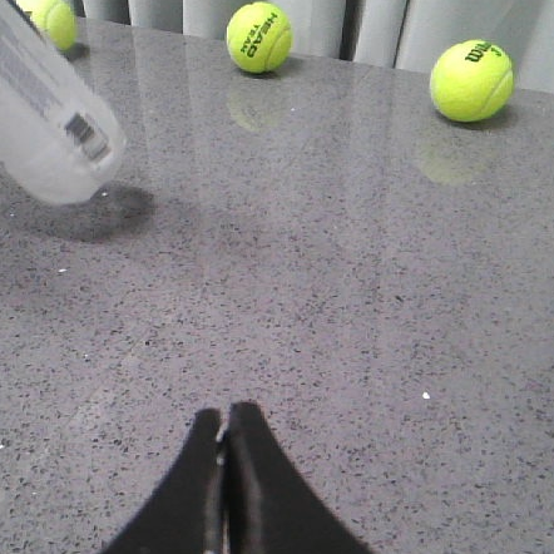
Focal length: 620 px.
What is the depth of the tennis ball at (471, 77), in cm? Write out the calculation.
Physical size: about 6.5 cm
Endpoints: (471, 40), (471, 120)
Apparent size = 120 - 40 = 80 px
Depth = focal length * physical size / apparent size = 620 * 6.5 / 80 = 50.4 cm
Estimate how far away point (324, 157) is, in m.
0.503
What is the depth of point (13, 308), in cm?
36.5
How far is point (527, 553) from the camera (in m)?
0.252
